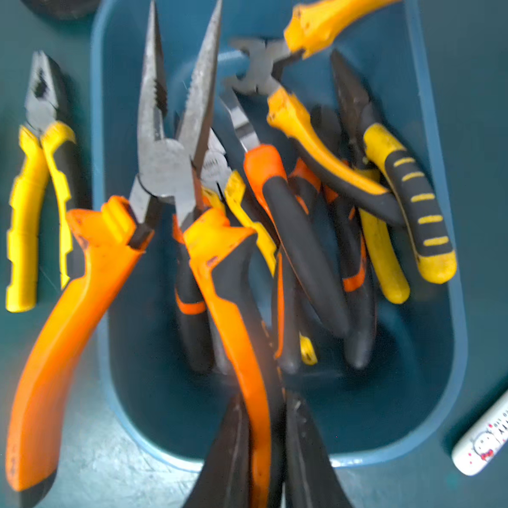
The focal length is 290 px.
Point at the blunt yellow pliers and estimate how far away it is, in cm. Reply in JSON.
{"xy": [47, 134], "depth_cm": 20.6}
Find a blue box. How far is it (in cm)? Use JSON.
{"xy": [375, 432], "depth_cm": 13.0}
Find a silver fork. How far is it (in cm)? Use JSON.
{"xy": [489, 431], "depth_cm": 17.2}
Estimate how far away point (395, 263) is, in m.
0.159
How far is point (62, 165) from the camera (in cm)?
20.3
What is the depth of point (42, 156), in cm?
21.0
